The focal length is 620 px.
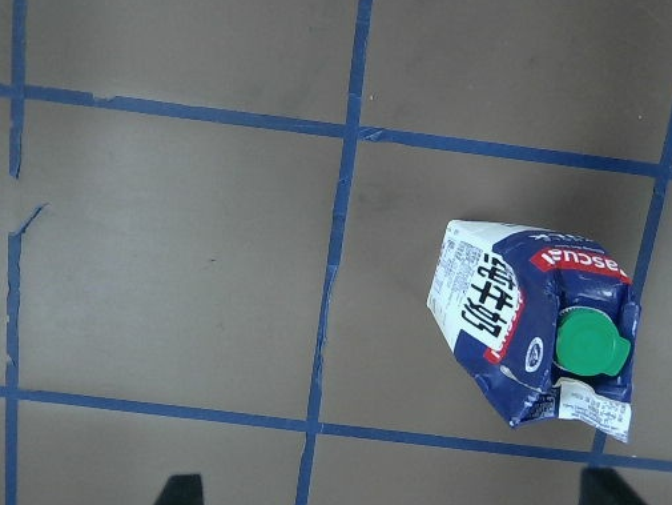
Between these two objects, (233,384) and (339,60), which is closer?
(339,60)

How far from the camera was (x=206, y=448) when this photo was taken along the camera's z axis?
510 millimetres

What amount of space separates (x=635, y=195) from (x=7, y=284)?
0.487m

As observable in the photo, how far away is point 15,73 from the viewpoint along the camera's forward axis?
45.1 centimetres

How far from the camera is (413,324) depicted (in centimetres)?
48.8

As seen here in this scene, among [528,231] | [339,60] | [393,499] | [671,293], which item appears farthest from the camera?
[393,499]

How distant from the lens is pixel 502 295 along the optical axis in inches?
13.76

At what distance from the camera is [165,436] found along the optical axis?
19.98 inches

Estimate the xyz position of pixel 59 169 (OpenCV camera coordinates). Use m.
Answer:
(-0.206, -0.061, 0.464)

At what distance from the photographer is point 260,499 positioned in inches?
20.42

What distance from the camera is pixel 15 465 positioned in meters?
0.514

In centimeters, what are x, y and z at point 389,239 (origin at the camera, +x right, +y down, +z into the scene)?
(4.1, -1.0, 47.4)

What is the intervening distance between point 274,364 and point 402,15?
0.280 m

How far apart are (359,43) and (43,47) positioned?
227mm

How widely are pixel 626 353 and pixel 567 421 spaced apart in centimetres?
23.7

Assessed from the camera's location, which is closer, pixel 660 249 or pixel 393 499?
pixel 660 249

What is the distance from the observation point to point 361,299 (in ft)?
1.586

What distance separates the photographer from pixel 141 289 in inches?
18.99

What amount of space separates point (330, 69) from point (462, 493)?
359mm

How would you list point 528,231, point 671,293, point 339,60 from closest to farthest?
point 528,231, point 339,60, point 671,293

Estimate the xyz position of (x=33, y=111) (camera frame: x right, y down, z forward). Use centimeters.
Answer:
(-22.1, -10.3, 45.6)

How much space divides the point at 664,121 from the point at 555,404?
273mm

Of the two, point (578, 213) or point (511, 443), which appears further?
point (511, 443)
